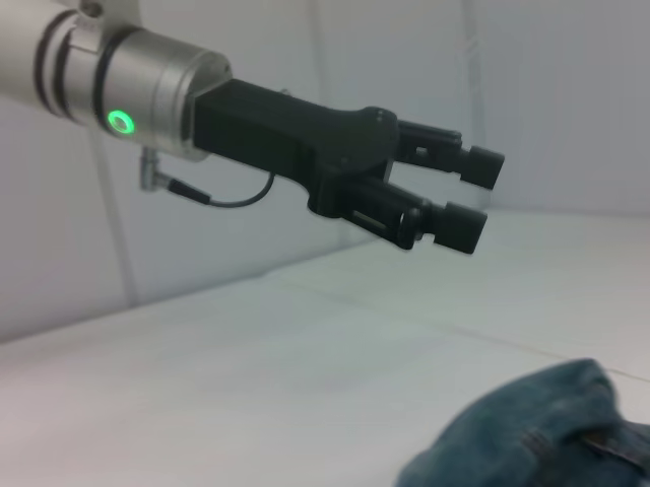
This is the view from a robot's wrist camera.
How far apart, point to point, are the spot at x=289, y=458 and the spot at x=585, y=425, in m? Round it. 0.20 m
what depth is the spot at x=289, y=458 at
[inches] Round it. 17 in
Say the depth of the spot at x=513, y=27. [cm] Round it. 112 cm
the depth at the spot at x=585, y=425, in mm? 343 mm
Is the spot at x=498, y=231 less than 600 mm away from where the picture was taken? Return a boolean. false
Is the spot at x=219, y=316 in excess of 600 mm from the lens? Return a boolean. true
